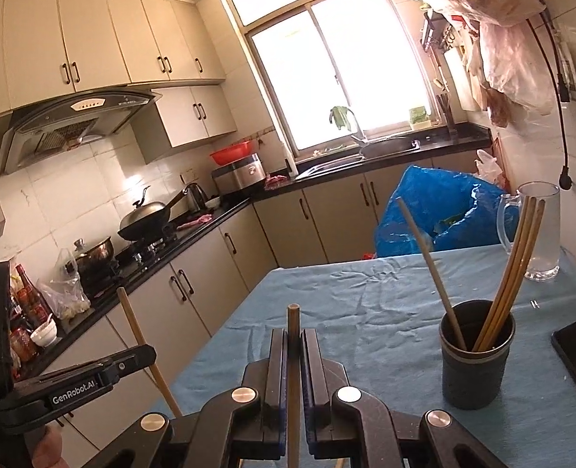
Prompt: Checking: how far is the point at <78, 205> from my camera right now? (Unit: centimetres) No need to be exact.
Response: 130 cm

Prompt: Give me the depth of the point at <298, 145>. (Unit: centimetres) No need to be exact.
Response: 225 cm

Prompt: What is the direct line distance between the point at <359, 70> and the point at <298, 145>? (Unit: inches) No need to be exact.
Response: 31 in

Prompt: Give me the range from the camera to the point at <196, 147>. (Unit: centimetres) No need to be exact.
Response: 215 cm

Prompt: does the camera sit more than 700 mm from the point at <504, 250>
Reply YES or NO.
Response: NO

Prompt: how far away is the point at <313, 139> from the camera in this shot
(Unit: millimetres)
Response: 2189 mm

